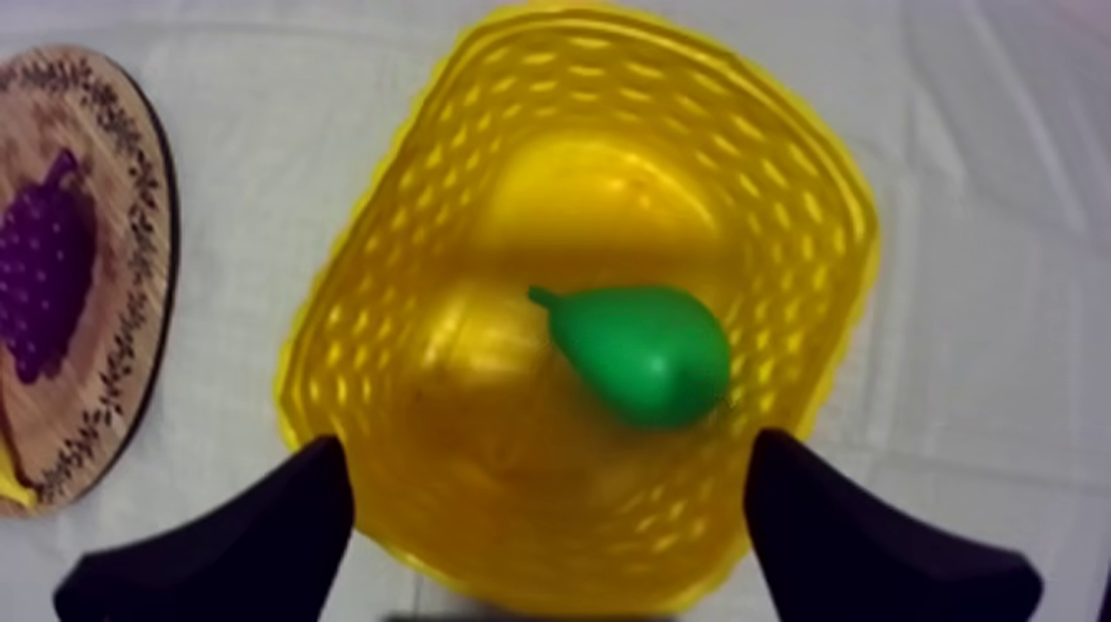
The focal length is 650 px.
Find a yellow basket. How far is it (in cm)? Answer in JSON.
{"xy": [607, 161], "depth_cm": 31.8}
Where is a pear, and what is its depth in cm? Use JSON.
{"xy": [638, 336], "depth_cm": 24.2}
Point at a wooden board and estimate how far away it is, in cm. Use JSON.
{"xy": [75, 106], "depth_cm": 29.4}
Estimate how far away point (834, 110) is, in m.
0.332
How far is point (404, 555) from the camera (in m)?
0.201
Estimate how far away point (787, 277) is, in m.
0.277
